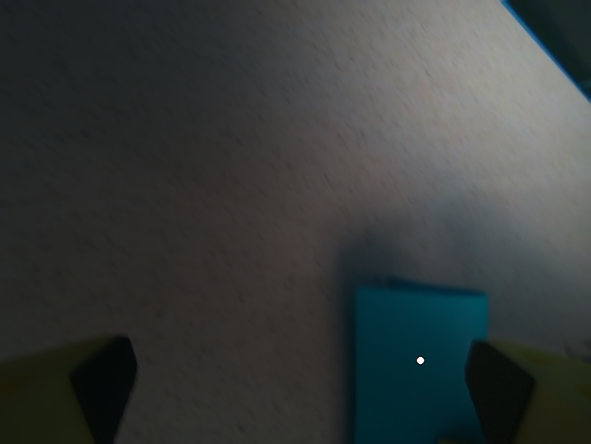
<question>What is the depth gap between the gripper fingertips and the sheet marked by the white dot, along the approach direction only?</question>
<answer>Approximately 109 millimeters</answer>
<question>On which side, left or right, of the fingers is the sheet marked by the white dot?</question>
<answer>Right</answer>
